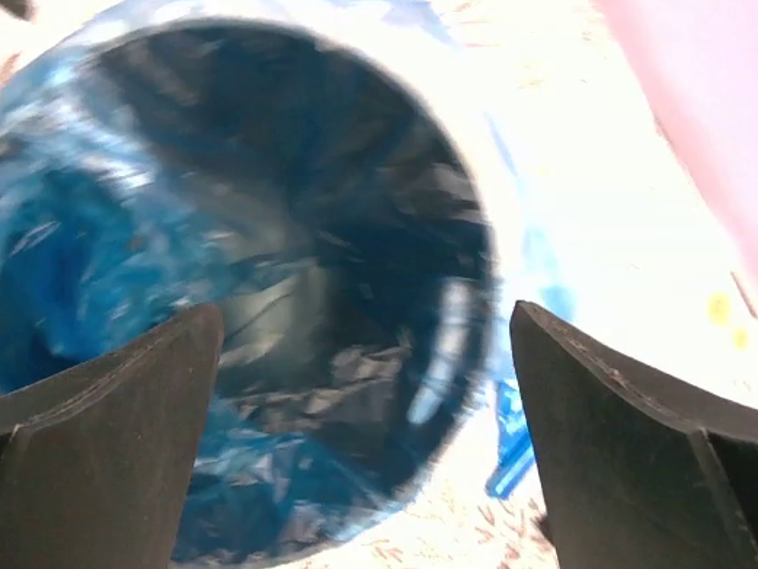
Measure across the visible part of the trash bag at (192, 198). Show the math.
Actual size: about 20.1 cm
Opposite edges: (28, 66), (461, 416)
Size in the image = sqrt((461 - 28)^2 + (416 - 66)^2) = 557 px
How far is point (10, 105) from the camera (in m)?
0.18
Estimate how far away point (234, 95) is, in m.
0.22
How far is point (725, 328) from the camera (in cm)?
55.9
